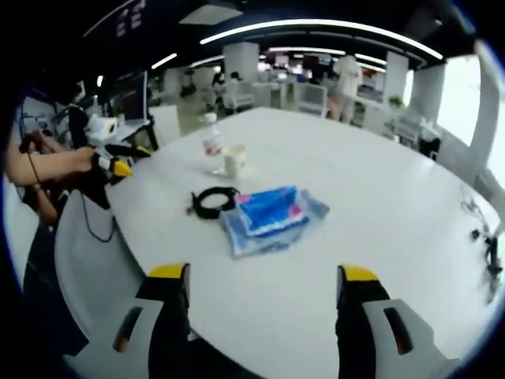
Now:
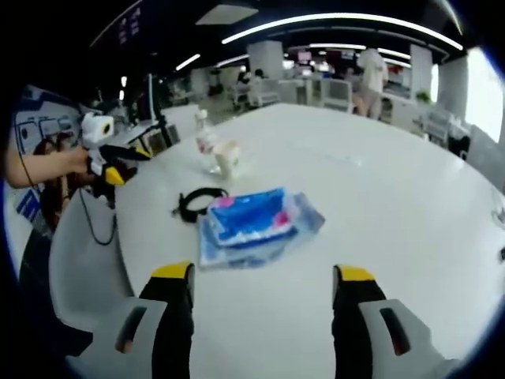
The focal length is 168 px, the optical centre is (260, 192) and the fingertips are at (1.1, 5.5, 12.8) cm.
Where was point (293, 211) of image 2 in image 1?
[303, 203]
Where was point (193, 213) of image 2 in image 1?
[212, 210]
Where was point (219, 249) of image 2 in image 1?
[248, 239]
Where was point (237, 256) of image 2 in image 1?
[265, 243]
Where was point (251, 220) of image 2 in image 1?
[271, 213]
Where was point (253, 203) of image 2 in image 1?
[271, 198]
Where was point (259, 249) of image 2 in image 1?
[281, 236]
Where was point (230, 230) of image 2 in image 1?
[254, 222]
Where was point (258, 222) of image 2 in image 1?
[277, 214]
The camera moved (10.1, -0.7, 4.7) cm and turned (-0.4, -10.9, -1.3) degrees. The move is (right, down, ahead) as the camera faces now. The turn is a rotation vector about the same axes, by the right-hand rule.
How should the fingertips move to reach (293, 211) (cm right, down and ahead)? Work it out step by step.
In image 1: (303, 203)
Lens distortion: small
Corrected for the turn = (303, 203) rotated by (0.4, 10.9, 1.3) degrees = (339, 204)
Parallax in x = 339 - 293 = 46 px
Pixels from centre = 339 - 260 = 79 px
Depth = (focal length * move right - pixels from centre * move ahead) / parallax = (168 * 10.1 - 79 * 4.7) / 46 = (1696.8 - 371.3) / 46 = 1325.5 / 46 = 28.8 cm
Right of the camera: about 5.9 cm
Down from the camera: about 3.3 cm
From the fingertips = (right, down, depth) - fingertips = (5.9, 3.3, 28.8) - (1.1, 5.5, 12.8) = (4.8, -2.2, 16.0) cm
Between the fingers? no
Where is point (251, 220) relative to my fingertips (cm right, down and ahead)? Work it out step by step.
In image 1: (271, 213)
Lens distortion: small
Corrected for the turn = (271, 213) rotated by (0.4, 10.9, 1.3) degrees = (303, 213)
Parallax in x = 303 - 251 = 52 px
Pixels from centre = 303 - 260 = 43 px
Depth = (focal length * move right - pixels from centre * move ahead) / parallax = (168 * 10.1 - 43 * 4.7) / 52 = (1696.8 - 202.1) / 52 = 1494.7 / 52 = 28.7 cm
Right of the camera = (x - centre x) * depth / focal length = (251 - 260) * 28.7 / 168 = -1.5 cm
Down from the camera = (y - centre y) * depth / focal length = (220 - 192) * 28.7 / 168 = 4.8 cm
From the fingertips = (right, down, depth) - fingertips = (-1.5, 4.8, 28.7) - (1.1, 5.5, 12.8) = (-2.6, -0.7, 15.9) cm
Between the fingers? no
